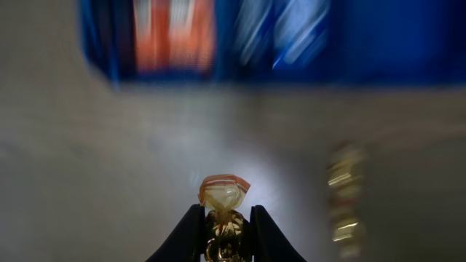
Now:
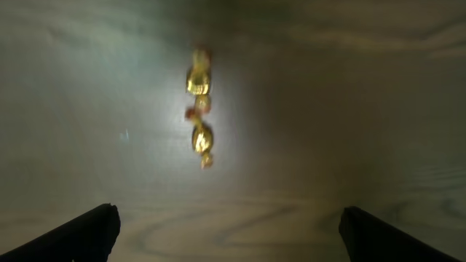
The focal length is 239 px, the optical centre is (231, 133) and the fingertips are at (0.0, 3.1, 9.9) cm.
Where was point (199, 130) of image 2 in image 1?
[341, 218]
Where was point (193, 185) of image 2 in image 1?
out of view
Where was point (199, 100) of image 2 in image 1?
[343, 190]
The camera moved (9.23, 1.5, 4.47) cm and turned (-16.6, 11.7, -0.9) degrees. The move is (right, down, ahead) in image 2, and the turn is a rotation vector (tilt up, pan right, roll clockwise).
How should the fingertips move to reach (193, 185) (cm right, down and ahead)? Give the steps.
Match in image 1: out of view, so can't triangulate
Depth ≈ 25.4 cm
Right of the camera = (x − centre x) × depth ÷ focal length = (193 − 231) × 25.4 ÷ 239 = -4.0 cm
Down from the camera = (y − centre y) × depth ÷ focal length = (185 − 133) × 25.4 ÷ 239 = 5.5 cm
From the fingertips = (right, down, depth) − fingertips = (-4.0, 5.5, 25.4) − (0.0, 3.1, 9.9) = (-4.0, 2.4, 15.5) cm
Between the fingers? no
